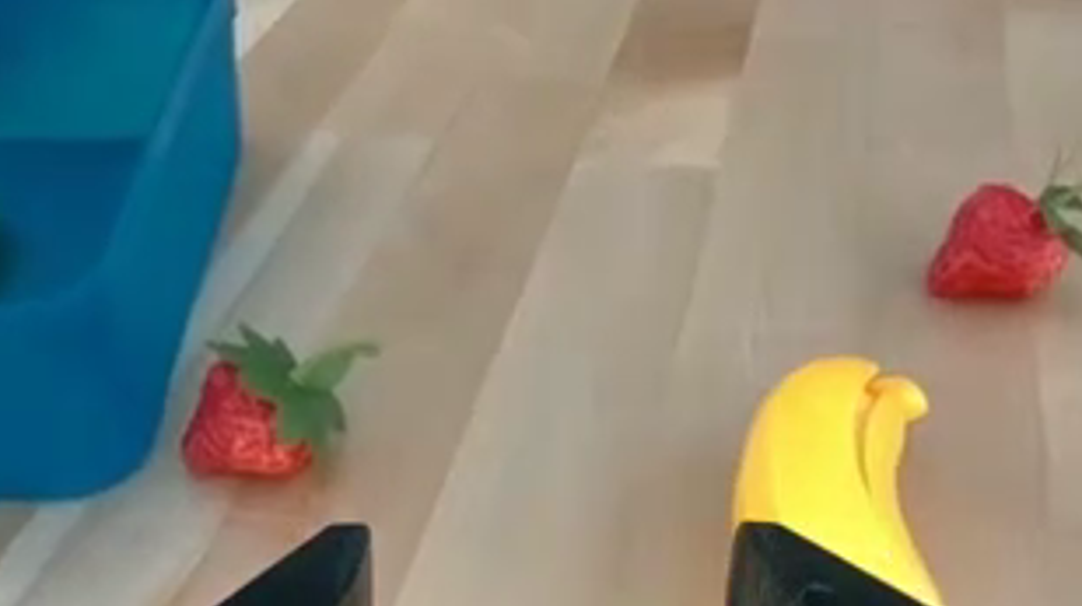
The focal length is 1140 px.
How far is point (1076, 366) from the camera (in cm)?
29.6
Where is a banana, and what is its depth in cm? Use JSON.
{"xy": [821, 453], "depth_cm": 23.5}
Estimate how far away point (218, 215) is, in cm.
34.9
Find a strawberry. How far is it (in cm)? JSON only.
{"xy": [271, 408], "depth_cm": 26.2}
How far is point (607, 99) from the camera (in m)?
0.406
